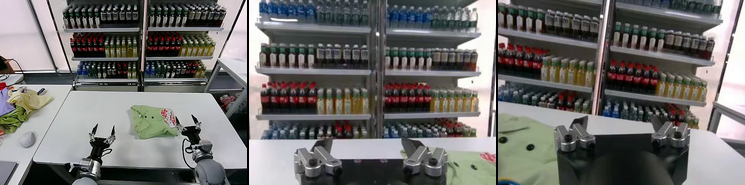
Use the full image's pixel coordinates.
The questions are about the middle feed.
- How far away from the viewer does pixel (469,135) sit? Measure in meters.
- 1.65 meters
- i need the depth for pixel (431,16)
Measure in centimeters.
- 166 centimeters
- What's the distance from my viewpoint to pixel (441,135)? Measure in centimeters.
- 160 centimeters
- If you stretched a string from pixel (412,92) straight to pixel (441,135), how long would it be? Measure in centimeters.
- 45 centimeters
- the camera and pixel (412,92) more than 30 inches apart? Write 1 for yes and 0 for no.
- 1
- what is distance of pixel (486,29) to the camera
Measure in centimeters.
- 230 centimeters
